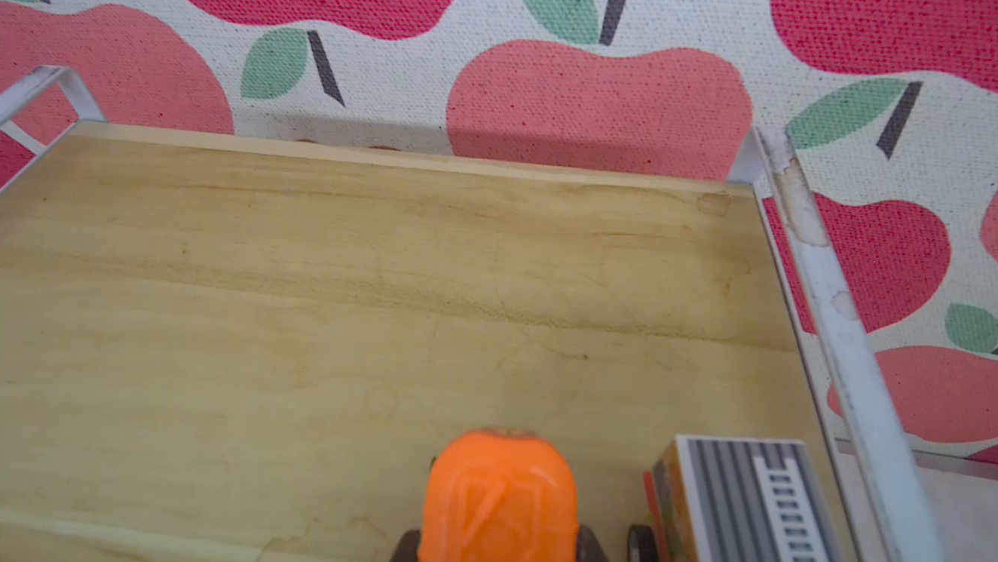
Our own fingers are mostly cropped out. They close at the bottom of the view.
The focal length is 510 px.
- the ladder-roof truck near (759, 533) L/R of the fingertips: right
